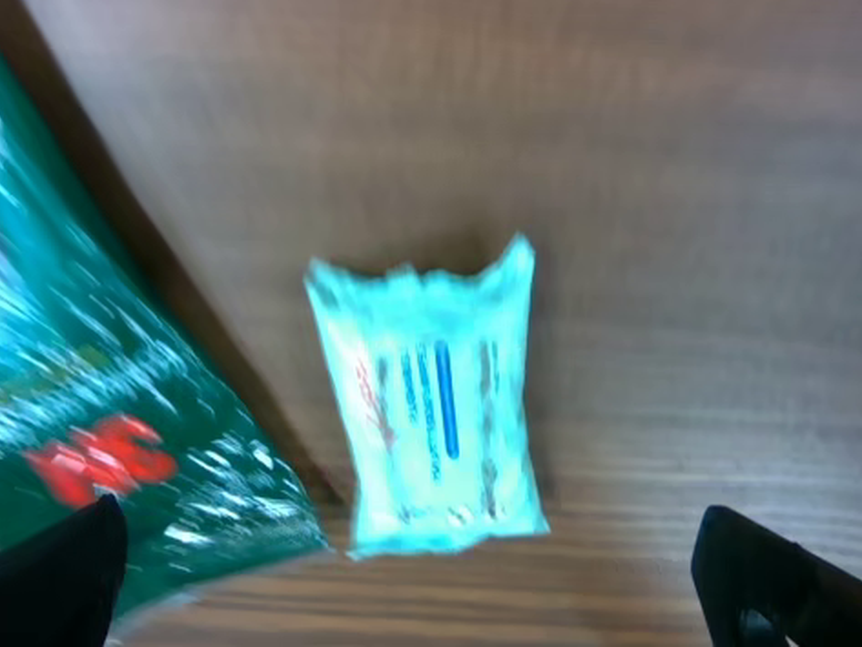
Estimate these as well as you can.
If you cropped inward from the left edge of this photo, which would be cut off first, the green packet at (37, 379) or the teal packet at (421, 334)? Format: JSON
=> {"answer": "the green packet"}
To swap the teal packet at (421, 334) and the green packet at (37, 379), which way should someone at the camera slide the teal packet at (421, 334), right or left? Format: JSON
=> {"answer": "left"}
